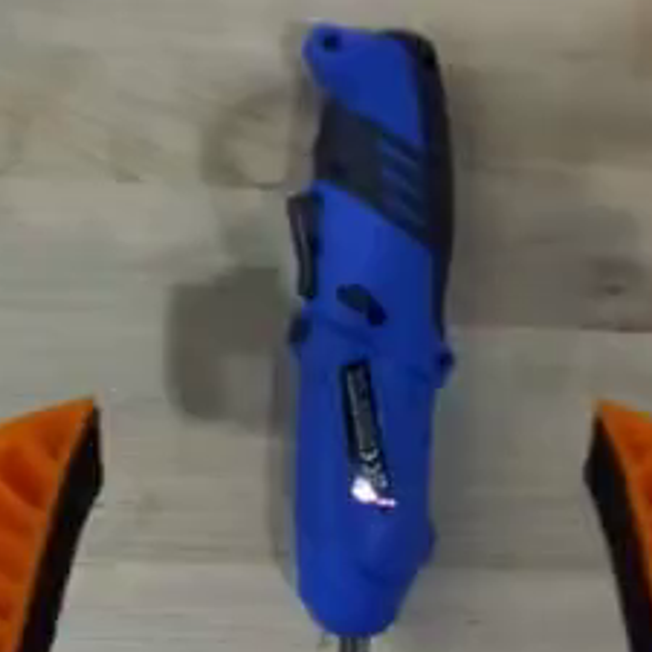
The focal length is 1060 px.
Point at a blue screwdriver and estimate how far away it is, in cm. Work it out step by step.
Location: (375, 207)
Edges: (367, 32), (378, 632)
Apparent size = sqrt((378 - 367)^2 + (632 - 32)^2) = 600 px
True size ≈ 20.1 cm
Depth = focal length * true size / apparent size = 1060 * 20.1 / 600 = 35.5 cm
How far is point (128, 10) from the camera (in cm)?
37.0
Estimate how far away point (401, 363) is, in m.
0.350
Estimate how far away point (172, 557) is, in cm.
39.6
